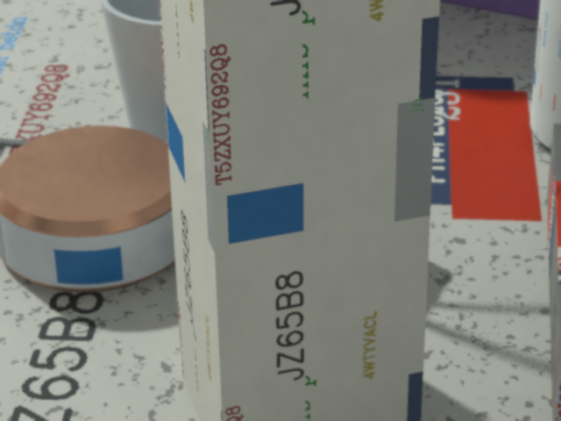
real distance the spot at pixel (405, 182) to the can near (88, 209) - 0.180 m
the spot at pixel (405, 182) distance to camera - 0.506 m
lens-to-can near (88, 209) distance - 0.642 m
